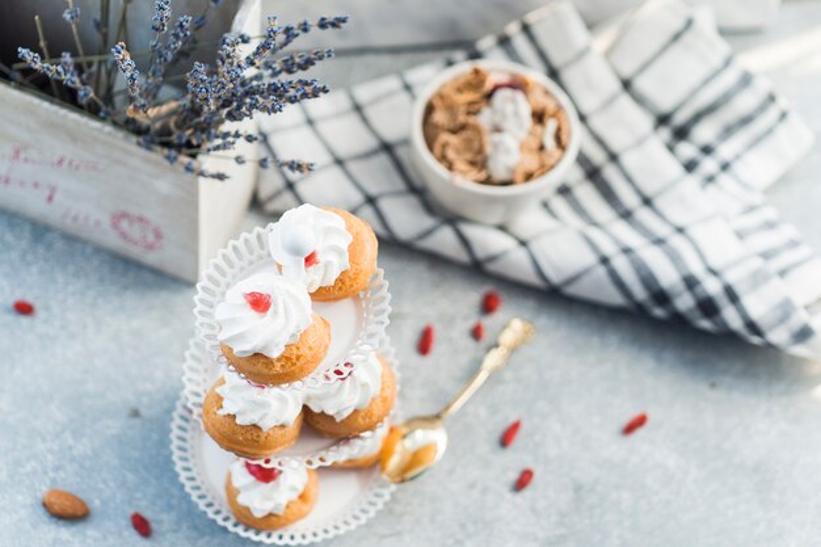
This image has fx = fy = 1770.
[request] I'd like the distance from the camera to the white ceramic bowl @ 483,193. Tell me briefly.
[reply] Close to 131 cm.
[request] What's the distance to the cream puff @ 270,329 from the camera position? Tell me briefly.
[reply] 103 cm from the camera.
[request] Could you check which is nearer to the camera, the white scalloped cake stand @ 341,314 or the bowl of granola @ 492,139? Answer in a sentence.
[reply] I'd say the white scalloped cake stand.
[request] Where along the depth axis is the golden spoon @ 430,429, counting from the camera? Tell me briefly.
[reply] 127 cm from the camera.
